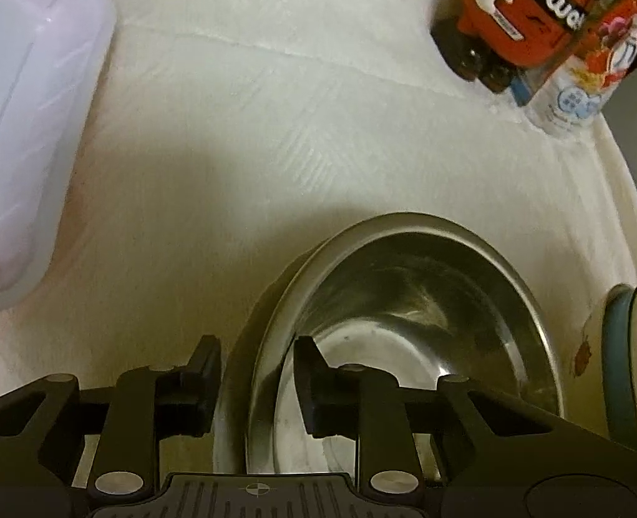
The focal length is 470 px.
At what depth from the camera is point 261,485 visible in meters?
0.062

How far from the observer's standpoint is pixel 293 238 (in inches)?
9.20

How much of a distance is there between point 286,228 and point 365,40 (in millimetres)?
179

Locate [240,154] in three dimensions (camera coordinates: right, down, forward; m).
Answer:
(-0.040, -0.054, 0.234)

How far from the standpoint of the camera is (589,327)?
25.9cm

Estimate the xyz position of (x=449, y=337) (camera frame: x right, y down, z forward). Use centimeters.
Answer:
(6.4, 3.8, 22.0)

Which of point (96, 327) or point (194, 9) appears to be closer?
point (96, 327)

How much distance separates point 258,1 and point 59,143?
17.8 cm

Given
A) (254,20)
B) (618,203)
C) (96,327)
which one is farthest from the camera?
(618,203)

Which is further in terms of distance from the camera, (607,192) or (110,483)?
(607,192)

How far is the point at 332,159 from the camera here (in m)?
0.267

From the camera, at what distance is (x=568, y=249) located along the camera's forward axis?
1.268 feet

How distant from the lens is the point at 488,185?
348mm

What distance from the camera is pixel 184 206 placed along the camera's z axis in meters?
0.207

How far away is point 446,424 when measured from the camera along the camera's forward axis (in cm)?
8.8

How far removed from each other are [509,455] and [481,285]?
145mm

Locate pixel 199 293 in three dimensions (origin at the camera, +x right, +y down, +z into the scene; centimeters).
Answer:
(-5.1, 1.5, 19.8)

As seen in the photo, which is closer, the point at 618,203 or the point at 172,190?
the point at 172,190

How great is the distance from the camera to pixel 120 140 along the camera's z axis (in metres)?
0.200

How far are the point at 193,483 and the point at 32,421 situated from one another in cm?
3.3

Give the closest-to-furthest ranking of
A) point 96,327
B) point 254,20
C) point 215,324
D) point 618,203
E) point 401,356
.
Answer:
point 96,327 → point 215,324 → point 401,356 → point 254,20 → point 618,203

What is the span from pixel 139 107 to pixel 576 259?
0.383 m

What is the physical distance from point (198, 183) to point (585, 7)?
346 millimetres
